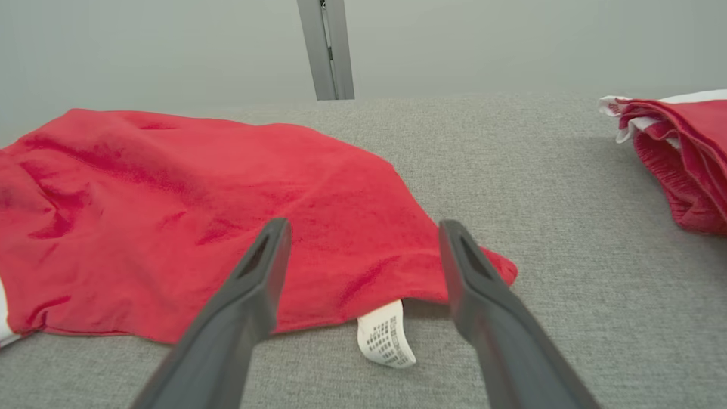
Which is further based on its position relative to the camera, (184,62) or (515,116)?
(184,62)

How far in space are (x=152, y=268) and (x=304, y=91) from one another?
22.49 inches

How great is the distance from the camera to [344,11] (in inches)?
24.28

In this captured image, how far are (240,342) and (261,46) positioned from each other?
2.243 ft

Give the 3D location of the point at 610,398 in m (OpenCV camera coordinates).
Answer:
(0.098, 0.077, 0.149)

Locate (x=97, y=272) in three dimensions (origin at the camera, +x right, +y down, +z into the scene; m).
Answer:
(-0.146, 0.038, 0.199)

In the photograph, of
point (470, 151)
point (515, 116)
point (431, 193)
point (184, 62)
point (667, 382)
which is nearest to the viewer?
point (667, 382)

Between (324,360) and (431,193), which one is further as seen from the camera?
(431,193)

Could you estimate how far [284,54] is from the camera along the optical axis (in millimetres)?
667

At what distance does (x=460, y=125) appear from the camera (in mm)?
321

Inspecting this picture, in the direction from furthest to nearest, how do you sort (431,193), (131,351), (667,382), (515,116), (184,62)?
1. (184,62)
2. (515,116)
3. (431,193)
4. (131,351)
5. (667,382)

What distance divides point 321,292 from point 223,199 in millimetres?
79

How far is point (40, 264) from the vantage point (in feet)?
0.709

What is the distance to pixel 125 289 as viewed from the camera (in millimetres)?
192

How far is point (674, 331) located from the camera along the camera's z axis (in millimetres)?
166

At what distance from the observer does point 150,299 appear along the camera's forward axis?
7.37 inches

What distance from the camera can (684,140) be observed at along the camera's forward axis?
19.7cm

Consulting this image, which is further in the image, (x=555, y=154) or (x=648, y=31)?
(x=648, y=31)

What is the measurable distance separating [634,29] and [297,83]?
56.9 cm

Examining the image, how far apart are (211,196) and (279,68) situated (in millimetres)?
539

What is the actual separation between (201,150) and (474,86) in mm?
551

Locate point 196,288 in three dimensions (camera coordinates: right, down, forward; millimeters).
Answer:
(-83, 42, 184)

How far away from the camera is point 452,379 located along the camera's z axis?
0.159 metres
